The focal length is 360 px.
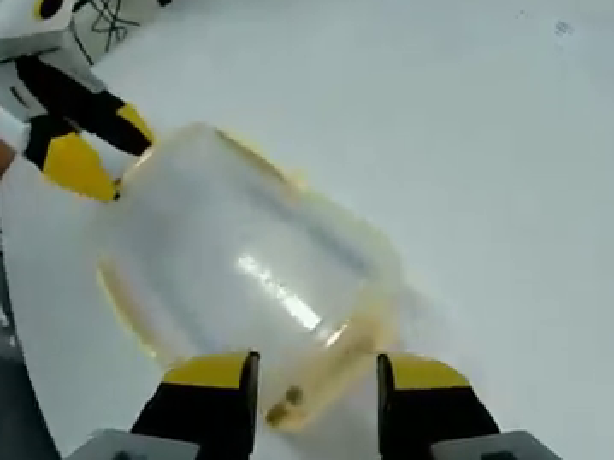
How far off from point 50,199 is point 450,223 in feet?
1.48

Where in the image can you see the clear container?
(235,259)

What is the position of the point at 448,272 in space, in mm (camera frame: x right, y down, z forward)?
(83, 26, 201)

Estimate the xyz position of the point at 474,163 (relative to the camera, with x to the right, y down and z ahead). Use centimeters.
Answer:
(11.6, -4.4, 22.9)

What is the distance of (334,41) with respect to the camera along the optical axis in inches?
13.66

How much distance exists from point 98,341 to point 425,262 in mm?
255

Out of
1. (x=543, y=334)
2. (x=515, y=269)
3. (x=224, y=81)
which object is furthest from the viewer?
(x=224, y=81)

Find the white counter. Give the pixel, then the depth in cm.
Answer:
(568, 123), 21.7 cm

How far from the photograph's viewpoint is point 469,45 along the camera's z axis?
0.29 metres

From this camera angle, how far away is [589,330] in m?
0.15

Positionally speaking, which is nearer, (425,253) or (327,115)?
(425,253)

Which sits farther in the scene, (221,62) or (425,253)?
(221,62)

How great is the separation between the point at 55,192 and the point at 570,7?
671mm

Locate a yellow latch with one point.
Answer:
(320,387)

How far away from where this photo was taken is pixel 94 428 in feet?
0.71

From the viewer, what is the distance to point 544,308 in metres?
0.17

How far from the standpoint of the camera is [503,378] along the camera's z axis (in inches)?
6.37

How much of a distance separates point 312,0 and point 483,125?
0.31 meters

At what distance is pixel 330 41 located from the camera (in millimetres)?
349

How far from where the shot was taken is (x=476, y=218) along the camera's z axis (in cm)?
21.1
